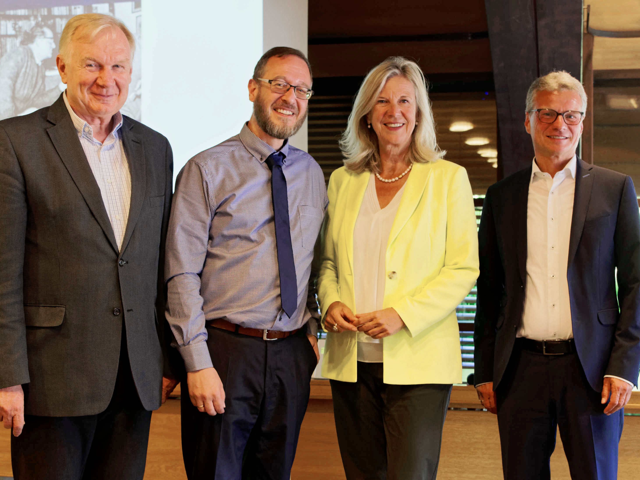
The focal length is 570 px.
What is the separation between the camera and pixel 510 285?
2155mm

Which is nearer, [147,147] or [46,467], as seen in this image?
[46,467]

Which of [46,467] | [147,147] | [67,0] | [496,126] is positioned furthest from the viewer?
[496,126]

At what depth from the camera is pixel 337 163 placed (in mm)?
4543

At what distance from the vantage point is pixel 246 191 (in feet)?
6.48

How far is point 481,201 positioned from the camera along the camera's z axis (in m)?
4.22

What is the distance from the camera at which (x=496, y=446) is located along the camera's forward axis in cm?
285

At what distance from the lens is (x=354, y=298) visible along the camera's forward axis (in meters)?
2.04

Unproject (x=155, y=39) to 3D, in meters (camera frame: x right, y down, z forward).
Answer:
(-0.94, -1.14, 3.24)

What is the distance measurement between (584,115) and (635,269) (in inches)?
24.7

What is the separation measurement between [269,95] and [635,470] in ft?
7.93

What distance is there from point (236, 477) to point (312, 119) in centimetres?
323

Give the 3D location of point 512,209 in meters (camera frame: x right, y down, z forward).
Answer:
(0.74, -0.12, 2.21)

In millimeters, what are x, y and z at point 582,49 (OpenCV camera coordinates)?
(1615, -1174, 3555)

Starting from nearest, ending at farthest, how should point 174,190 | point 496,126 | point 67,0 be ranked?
point 174,190
point 67,0
point 496,126

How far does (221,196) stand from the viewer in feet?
6.39

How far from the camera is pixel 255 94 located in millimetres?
2099

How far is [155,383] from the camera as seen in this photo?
1.78m

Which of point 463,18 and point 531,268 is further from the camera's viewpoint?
point 463,18

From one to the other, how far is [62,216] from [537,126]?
67.9 inches

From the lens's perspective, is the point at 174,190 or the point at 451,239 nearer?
the point at 451,239

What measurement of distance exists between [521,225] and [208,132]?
6.06 ft

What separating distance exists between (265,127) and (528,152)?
2.14 meters
